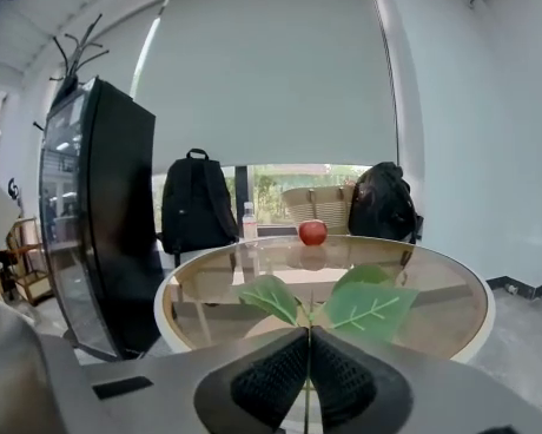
Question: Please tell me the depth of the woven basket at pixel [316, 204] as seen from the camera. I need it in inches. Return JSON.
Answer: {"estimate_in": 31.2}

Question: camera to the black backpack at pixel [190, 211] longer than camera to the black bag at pixel [383, 206]? Return JSON.
Answer: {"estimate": true}

Question: Work out how far pixel [223, 215] is from the camera's viewpoint. I need it in inches. Return JSON.
Answer: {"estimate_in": 34.0}

Question: How far are the black backpack at pixel [190, 211] and the black bag at pixel [383, 206] from each other in inches? Return JSON.
Answer: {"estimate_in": 33.1}

